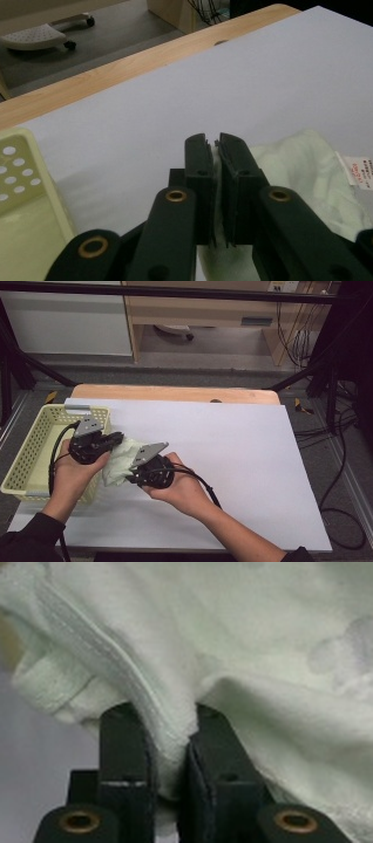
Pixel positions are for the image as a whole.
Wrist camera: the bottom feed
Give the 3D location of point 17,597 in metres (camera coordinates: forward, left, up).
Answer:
(0.095, 0.034, 0.021)

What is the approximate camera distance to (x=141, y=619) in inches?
3.64

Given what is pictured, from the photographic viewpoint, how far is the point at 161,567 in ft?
0.329

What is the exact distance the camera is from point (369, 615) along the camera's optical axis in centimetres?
10.2

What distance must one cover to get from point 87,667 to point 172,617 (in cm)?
2.0

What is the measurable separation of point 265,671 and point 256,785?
0.104 ft

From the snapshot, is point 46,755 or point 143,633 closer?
point 143,633

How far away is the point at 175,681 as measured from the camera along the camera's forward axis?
9.2 centimetres

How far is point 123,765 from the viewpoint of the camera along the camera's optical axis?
0.257 ft

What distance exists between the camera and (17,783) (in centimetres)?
20.6

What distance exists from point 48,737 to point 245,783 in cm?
16.2

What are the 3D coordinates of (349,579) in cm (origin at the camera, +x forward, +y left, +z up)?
(10.1, -3.1, 2.4)

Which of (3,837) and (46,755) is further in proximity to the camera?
(46,755)

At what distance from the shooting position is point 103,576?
0.093 m

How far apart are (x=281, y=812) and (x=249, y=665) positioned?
37 mm

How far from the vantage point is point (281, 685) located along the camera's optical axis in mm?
98

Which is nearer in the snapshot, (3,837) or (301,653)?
(301,653)
